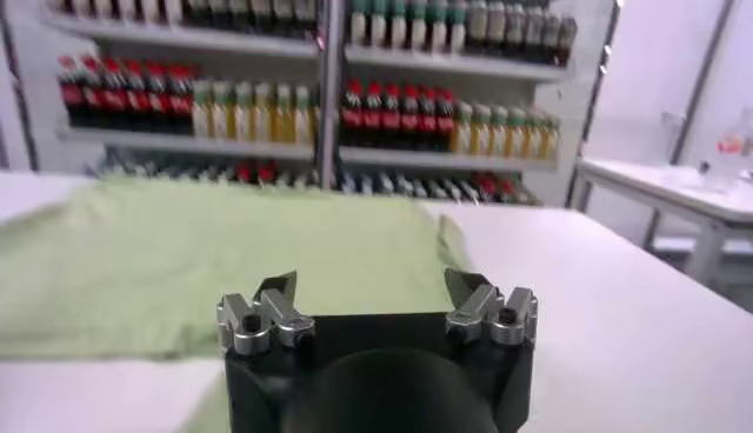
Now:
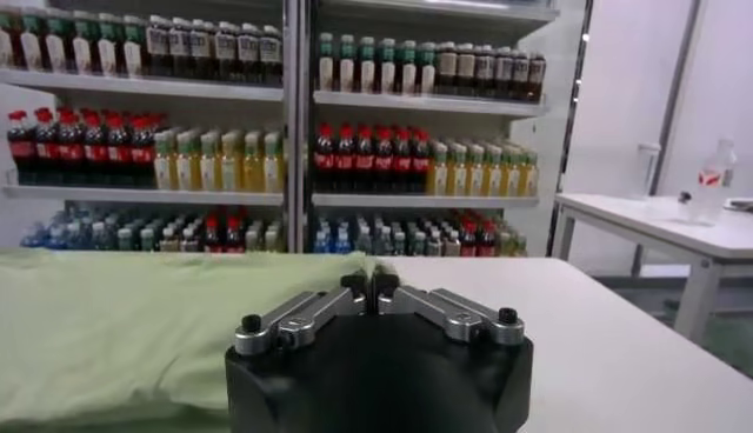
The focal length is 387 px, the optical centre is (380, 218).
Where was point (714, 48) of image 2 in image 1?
out of view
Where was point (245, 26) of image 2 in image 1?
out of view
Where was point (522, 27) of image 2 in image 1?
out of view
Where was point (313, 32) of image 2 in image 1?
out of view
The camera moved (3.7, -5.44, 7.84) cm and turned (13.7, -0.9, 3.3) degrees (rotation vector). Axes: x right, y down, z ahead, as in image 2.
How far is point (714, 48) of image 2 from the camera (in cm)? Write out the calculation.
In image 1: out of view, so can't triangulate
Depth ~ 210.1 cm
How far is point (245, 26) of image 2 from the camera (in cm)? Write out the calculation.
In image 1: out of view, so can't triangulate
Depth ~ 133.0 cm
